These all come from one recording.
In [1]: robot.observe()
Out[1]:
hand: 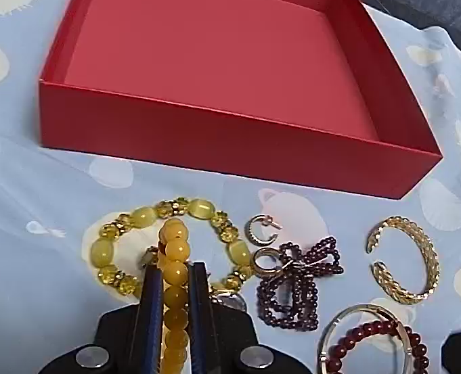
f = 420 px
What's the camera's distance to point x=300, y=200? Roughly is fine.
25 cm
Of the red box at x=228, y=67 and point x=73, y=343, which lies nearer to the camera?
Point x=73, y=343
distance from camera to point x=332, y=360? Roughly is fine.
19 cm
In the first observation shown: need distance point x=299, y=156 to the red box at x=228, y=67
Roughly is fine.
11 cm
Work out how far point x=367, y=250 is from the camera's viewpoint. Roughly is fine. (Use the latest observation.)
24 cm
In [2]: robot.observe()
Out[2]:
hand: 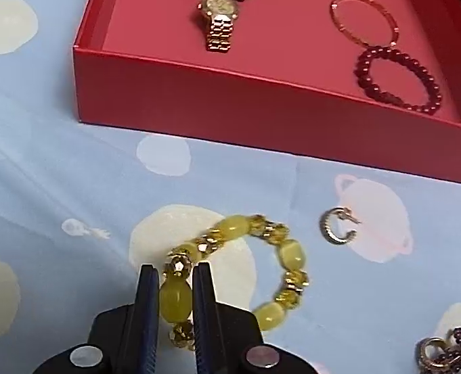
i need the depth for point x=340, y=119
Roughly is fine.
18 cm
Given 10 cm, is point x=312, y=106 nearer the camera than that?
Nope
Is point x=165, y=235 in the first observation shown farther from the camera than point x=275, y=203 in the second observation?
Nope
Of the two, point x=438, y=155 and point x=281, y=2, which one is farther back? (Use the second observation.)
Point x=281, y=2
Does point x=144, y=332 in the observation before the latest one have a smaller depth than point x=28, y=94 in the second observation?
Yep
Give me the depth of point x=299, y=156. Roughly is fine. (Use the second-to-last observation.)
23 cm
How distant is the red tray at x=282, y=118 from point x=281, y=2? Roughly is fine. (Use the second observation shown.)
13 cm
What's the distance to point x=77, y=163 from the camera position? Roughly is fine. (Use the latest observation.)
17 cm
